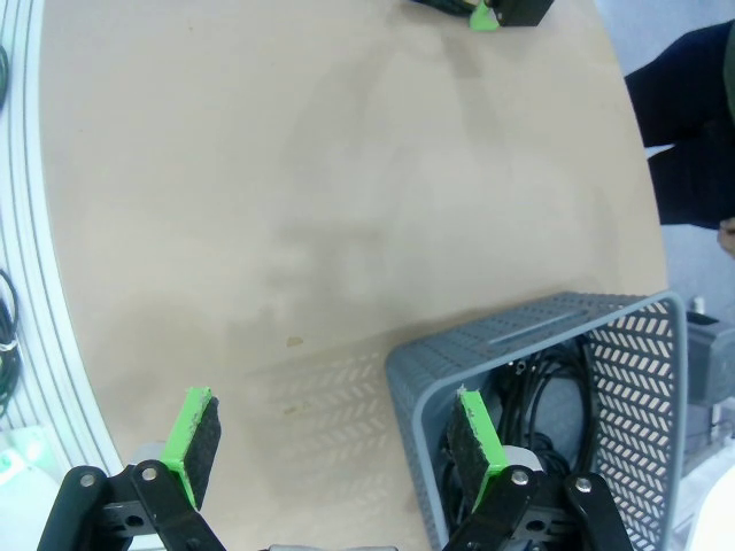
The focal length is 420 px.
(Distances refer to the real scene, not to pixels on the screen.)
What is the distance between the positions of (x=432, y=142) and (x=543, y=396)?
256mm

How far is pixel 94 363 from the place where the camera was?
304 millimetres

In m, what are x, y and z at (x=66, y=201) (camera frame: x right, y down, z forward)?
(-0.267, -0.072, 0.293)

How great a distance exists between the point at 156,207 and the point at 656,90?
82.1 centimetres

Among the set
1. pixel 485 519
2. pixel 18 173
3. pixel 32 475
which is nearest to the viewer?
pixel 485 519

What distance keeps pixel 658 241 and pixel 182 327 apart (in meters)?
0.49

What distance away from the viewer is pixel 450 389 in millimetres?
348

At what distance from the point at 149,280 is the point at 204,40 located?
214 millimetres

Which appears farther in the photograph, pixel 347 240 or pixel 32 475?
pixel 32 475

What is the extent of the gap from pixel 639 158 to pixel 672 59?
39.3 centimetres

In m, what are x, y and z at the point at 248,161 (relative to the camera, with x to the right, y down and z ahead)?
(-0.098, -0.098, 0.317)

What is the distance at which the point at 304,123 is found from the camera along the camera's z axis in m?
0.32

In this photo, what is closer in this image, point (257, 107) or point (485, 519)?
point (485, 519)

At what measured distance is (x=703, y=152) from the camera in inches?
20.93

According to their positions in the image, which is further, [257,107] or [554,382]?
[554,382]

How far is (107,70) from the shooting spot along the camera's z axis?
0.29 m

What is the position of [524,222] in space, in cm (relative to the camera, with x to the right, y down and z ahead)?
(13.9, -5.5, 35.6)

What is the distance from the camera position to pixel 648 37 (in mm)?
1282

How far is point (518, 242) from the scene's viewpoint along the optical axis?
357 mm

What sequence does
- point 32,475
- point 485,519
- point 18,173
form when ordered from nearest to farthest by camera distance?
point 485,519 → point 18,173 → point 32,475

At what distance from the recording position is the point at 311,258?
32.9cm

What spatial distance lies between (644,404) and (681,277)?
1514 millimetres

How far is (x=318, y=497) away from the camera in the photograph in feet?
1.12
